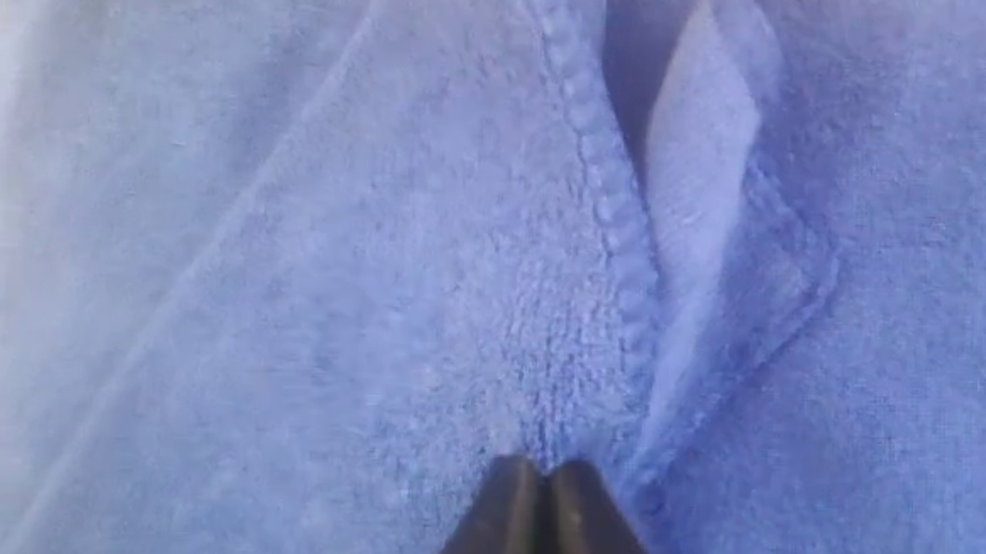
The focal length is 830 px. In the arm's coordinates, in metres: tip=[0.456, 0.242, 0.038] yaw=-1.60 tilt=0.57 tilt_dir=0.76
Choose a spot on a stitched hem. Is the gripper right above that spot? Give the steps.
Stitched hem: at (610, 205)
Spot straight below the gripper: (594, 494)
Offset right in the picture ≈ 0.004 m
Offset up in the picture ≈ 0.048 m
Picture right, in the arm's axes = (cos(yaw), sin(yaw)) = (cos(-1.60), sin(-1.60)) = (-0.029, -1.000)
Picture up, in the arm's axes = (-sin(yaw), cos(yaw)) = (1.000, -0.029)
Move = offset right * picture right + offset up * picture up = 0.004 * (-0.029, -1.000) + 0.048 * (1.000, -0.029) = (0.048, -0.005) m
Target = tip + move = (0.456, 0.242) + (0.048, -0.005) = (0.504, 0.237) m
Length of the move = sqrt(0.048^2 + (-0.005)^2) = 0.048 m
Lined up (within 0.02 m)? 0.048 >= 0.02, so no
